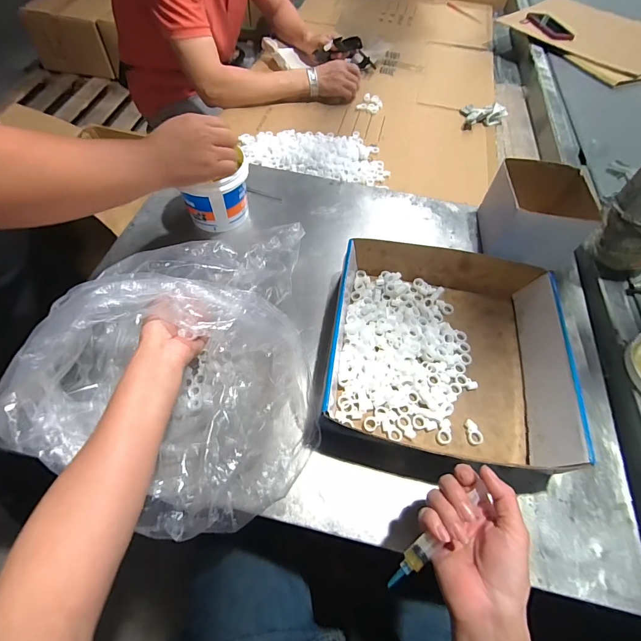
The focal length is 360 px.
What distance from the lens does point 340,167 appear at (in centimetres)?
79.0

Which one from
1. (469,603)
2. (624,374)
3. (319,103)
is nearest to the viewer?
(469,603)

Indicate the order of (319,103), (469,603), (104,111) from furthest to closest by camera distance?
(104,111), (319,103), (469,603)

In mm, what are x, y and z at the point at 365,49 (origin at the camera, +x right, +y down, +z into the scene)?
(146, -858, 1095)

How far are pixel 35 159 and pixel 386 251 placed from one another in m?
0.432

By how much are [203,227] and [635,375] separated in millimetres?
704

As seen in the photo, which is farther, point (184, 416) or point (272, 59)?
point (272, 59)

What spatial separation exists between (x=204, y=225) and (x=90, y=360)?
0.943 ft

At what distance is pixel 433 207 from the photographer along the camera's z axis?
28.43 inches

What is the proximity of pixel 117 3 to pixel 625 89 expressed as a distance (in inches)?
57.95

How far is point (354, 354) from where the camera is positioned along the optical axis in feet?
1.651

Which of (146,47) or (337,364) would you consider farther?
(146,47)

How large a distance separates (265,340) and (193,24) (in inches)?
33.03

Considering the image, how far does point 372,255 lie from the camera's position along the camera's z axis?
0.572 meters

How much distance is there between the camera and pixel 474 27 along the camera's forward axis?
1.328 metres

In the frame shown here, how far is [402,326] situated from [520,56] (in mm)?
1311

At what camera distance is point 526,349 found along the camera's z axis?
53.7 cm

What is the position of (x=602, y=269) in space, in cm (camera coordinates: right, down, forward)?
(48.5, -8.9, 61.3)

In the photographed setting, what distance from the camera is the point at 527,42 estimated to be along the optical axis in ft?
3.809

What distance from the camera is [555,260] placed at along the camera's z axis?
63.4 centimetres

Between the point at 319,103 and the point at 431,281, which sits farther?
the point at 319,103

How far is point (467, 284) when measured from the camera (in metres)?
0.588

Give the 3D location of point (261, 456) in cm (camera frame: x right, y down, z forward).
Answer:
(-6.8, 15.7, 43.8)
